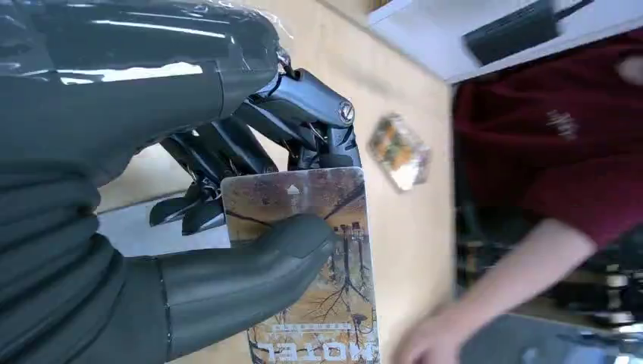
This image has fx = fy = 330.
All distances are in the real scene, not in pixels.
Going straight from the point at (152, 178) to the point at (163, 168) covers one centimetre.
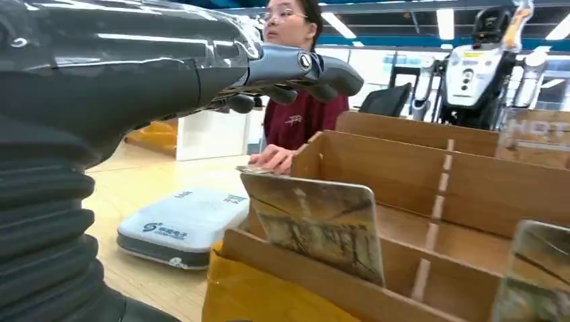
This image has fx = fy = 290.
Going straight from the point at (278, 240) to the marbled card at (316, 225) covers three centimetres.
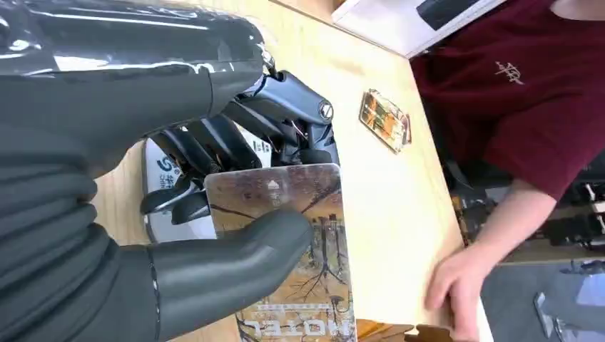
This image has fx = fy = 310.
Going straight from the point at (569, 90) to the point at (562, 122) covers five centimetres.
